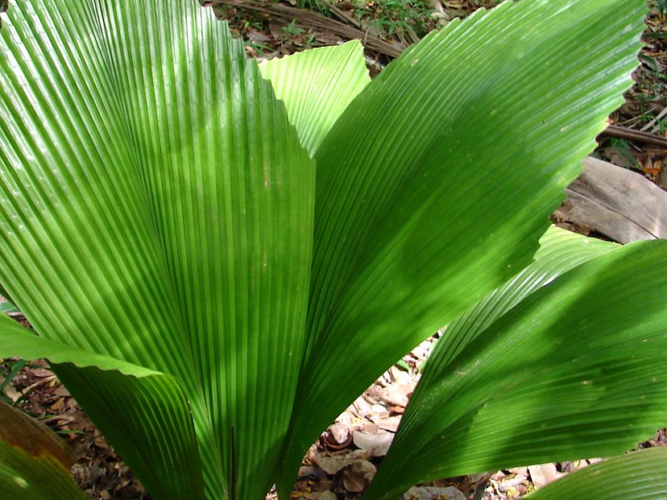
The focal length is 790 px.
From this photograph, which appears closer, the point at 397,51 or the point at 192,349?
the point at 192,349

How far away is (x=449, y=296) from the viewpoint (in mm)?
1091

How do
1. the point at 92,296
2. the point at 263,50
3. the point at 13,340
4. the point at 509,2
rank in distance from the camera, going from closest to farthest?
the point at 13,340
the point at 92,296
the point at 509,2
the point at 263,50

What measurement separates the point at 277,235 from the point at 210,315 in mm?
141

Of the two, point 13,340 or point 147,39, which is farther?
point 147,39

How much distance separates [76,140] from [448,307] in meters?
0.54

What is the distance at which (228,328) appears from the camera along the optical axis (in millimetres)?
1071

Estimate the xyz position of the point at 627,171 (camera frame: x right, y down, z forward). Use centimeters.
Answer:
(88, -24, 251)

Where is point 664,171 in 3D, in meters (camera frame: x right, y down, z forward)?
(1.11, -0.27, 2.84)

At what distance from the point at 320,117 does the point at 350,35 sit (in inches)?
56.0

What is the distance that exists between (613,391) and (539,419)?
98mm

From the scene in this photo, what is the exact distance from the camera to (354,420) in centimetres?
188

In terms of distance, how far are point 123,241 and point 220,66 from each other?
0.28 metres

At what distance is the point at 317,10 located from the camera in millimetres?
2912

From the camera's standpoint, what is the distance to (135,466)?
1139 millimetres

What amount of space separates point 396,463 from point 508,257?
1.27ft

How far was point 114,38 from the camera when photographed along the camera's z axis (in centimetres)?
104

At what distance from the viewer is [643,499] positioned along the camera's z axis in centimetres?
118

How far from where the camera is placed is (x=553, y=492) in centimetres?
123

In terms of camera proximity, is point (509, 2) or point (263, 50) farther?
point (263, 50)

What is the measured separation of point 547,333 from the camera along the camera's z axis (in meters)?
1.14

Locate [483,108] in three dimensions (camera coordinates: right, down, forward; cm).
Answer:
(20, -19, 111)

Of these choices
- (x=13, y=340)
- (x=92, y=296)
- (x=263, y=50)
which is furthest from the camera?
(x=263, y=50)
